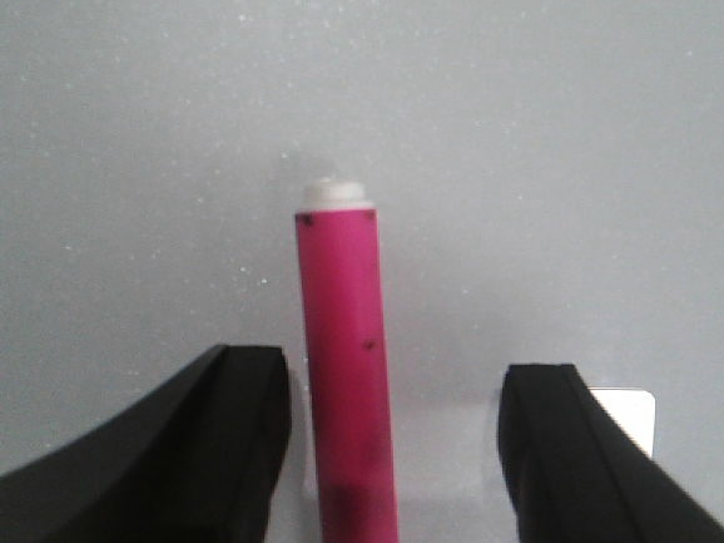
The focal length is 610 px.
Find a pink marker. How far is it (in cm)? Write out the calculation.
Pixel: (345, 390)
Endpoints: (309, 389), (388, 383)
Size in pixels = √((388 - 309)² + (389 - 383)²) = 79 px
Actual size ≈ 1.5 cm
Depth = focal length × actual size / size in pixels = 610 × 1.5 / 79 = 11.6 cm
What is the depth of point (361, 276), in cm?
11.2
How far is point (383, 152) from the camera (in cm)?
12.7
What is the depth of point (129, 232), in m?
0.123
